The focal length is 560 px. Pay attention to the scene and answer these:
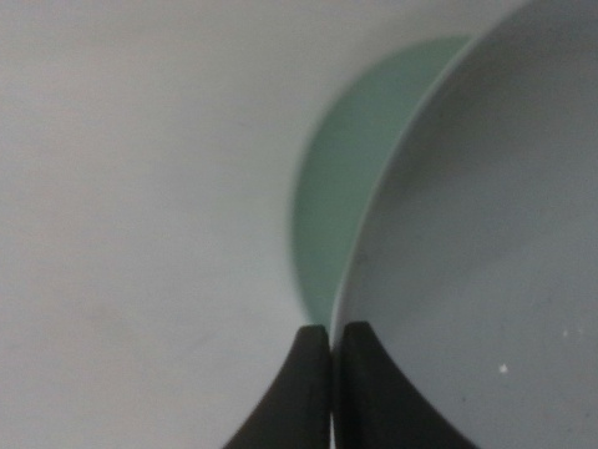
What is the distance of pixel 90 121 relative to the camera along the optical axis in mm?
248

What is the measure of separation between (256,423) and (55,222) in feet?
0.610

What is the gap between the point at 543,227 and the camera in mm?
153

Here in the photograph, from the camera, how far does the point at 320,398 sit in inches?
3.51

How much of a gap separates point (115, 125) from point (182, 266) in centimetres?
6.8

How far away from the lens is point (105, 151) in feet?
0.814

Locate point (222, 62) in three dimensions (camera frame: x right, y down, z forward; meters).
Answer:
(-0.036, -0.076, 0.268)

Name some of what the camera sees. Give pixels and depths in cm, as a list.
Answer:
- green bowl [353,187]: 27.2 cm

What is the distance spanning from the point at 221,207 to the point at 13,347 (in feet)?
0.327

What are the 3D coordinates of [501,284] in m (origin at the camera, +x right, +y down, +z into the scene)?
(0.055, 0.016, 0.150)

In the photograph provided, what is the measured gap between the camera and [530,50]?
0.478ft

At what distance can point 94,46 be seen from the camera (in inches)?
9.99

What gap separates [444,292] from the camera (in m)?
0.146

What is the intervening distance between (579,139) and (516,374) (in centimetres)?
6.7

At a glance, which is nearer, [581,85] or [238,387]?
[581,85]

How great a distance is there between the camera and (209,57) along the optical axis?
0.875 feet

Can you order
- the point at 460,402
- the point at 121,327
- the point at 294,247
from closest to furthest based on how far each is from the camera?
the point at 460,402 < the point at 121,327 < the point at 294,247

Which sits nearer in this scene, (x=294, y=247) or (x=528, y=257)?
(x=528, y=257)
